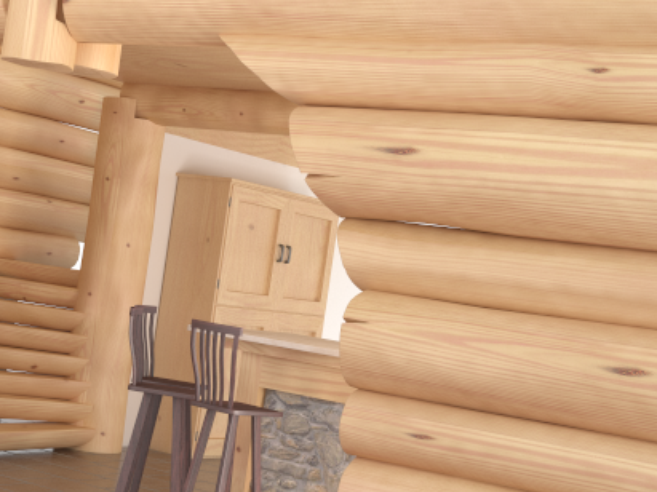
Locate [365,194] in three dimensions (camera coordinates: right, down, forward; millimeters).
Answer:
(164, -234, 6428)

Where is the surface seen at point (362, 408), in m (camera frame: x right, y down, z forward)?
(0.15, 0.73, 6.37)

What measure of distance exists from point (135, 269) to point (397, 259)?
18.2 feet

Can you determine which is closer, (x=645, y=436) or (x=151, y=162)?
(x=645, y=436)

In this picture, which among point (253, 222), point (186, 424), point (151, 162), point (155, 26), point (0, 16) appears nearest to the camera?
point (155, 26)

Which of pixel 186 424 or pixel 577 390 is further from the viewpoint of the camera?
pixel 186 424

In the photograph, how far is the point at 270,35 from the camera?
693 centimetres

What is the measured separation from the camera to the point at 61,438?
11.0 meters

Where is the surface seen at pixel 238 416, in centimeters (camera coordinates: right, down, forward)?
(-51, 97, 804)

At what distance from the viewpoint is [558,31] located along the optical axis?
20.0ft

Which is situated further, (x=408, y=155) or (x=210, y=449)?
(x=210, y=449)

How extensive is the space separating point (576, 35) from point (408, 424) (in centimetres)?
181

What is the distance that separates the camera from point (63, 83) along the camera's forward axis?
12.6 metres

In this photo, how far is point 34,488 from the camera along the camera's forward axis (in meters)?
9.35

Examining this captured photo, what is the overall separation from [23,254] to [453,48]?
22.9 feet

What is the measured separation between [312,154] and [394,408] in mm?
1222

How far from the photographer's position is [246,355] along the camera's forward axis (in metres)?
8.72

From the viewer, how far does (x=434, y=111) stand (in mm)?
6489

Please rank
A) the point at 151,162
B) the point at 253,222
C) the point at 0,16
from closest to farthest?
the point at 0,16, the point at 151,162, the point at 253,222

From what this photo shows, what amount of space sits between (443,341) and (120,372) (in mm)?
5915

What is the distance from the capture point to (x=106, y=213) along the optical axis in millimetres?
11534

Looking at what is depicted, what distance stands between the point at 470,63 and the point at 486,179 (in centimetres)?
56

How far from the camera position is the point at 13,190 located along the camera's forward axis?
40.6 ft
